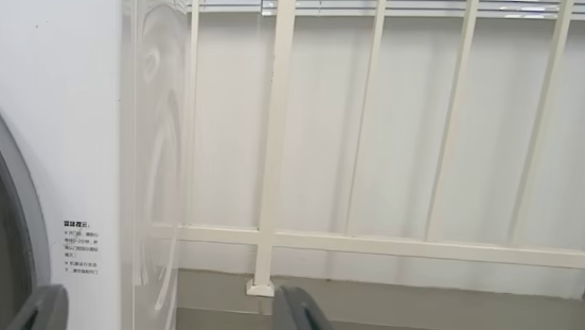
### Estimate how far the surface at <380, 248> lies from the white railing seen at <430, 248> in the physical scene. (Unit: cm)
12.3 centimetres

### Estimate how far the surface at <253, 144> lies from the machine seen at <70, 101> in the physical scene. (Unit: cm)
108.5 centimetres

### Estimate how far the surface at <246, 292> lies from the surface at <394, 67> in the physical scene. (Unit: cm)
68.1 centimetres

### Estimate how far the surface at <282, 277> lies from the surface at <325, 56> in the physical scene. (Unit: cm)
59.2 centimetres

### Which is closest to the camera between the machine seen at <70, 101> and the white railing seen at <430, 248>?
That would be the machine.

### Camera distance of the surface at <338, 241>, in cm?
The camera is 140.6 centimetres from the surface at <338, 241>.

